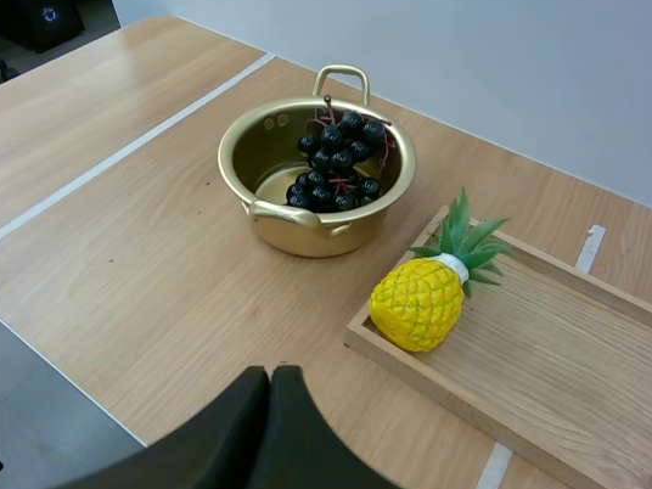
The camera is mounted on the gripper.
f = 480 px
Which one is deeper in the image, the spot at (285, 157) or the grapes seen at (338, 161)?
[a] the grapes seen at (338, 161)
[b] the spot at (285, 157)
b
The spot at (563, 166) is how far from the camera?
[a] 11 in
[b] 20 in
b
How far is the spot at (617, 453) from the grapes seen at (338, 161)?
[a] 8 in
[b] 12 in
b
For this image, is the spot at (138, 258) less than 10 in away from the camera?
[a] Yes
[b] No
b
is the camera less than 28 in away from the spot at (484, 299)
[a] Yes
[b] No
a
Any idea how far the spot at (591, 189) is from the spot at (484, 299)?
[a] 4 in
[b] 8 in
b
